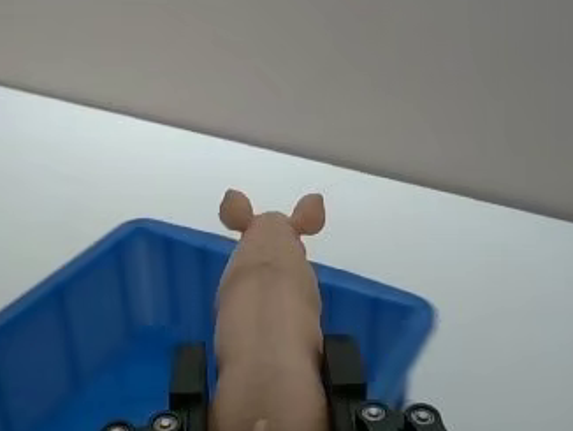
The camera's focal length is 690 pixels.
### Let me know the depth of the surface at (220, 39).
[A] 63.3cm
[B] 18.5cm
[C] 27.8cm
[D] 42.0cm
A

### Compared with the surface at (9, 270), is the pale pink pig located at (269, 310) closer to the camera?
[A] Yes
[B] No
A

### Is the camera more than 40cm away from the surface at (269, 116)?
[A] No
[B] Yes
B

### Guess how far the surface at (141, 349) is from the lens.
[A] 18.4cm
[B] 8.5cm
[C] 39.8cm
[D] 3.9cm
C

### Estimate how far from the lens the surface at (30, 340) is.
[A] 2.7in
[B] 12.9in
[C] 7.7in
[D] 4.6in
B

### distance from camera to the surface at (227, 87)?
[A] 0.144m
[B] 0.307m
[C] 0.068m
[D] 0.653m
D

